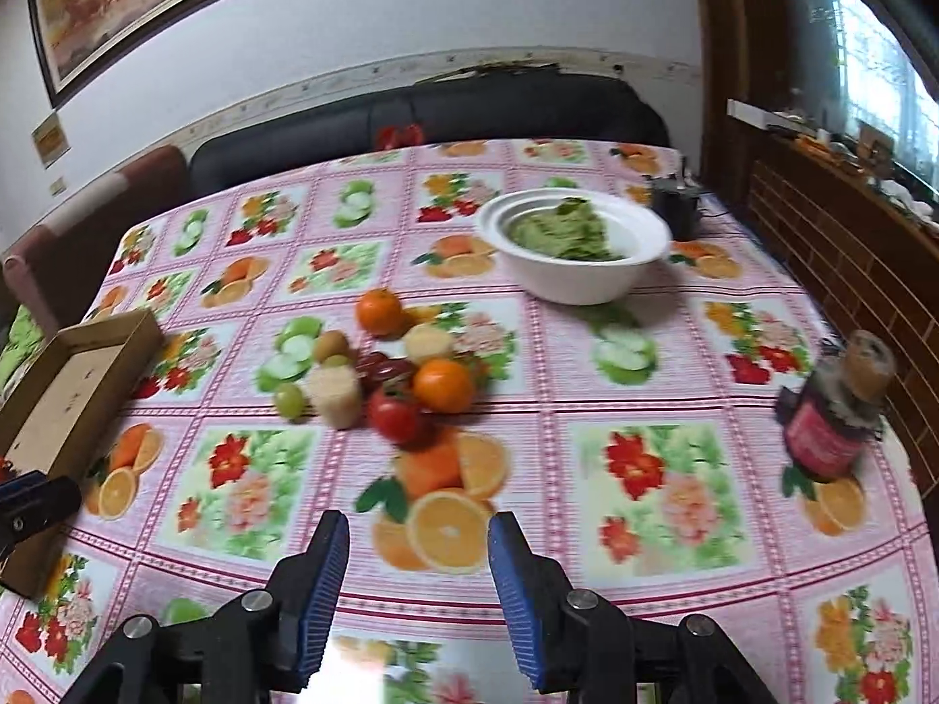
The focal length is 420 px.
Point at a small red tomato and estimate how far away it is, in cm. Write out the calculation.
Position in the image: (395, 415)
Endpoints: (373, 392), (419, 438)
Size in pixels = sqrt((419 - 373)^2 + (438 - 392)^2) = 65 px
Real size ≈ 3.5 cm
Distance from the camera = focal length * real size / size in pixels = 420 * 3.5 / 65 = 22.6 cm
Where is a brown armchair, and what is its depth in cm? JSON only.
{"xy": [136, 196], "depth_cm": 123.0}
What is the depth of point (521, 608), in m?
0.081
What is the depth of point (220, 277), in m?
0.429
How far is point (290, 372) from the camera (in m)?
0.303
